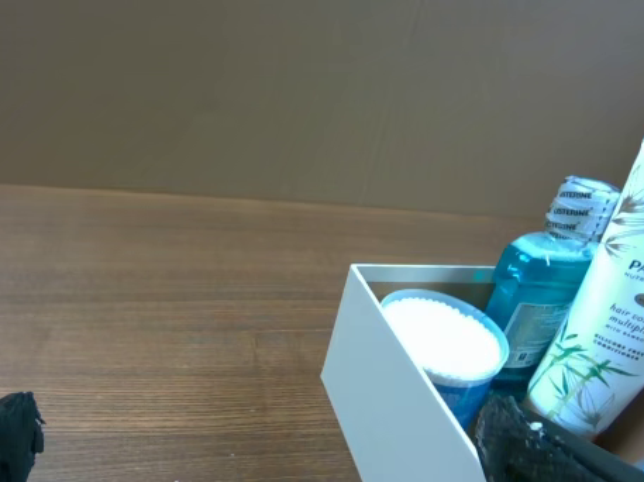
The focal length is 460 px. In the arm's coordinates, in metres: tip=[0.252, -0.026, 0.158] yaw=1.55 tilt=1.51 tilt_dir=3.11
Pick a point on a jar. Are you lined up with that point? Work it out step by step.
Jar: at (446, 345)
Going straight down, the gripper lands: below the image
Error right in the image ~ 0.127 m
Error up in the image ~ 0.148 m
Image right, in the arm's axes = (cos(yaw), sin(yaw)) = (cos(1.55), sin(1.55)) = (0.021, 1.000)
Image up, in the arm's axes = (-sin(yaw), cos(yaw)) = (-1.000, 0.021)
Move = error right * image right + error up * image up = 0.127 * (0.021, 1.000) + 0.148 * (-1.000, 0.021) = (-0.145, 0.130) m
Goal = tip + move = (0.252, -0.026) + (-0.145, 0.130) = (0.107, 0.104) m
Distance to move = sqrt((-0.145)**2 + 0.130**2) = 0.195 m
Lined up (within 0.02 m)? 0.195 >= 0.02, so no
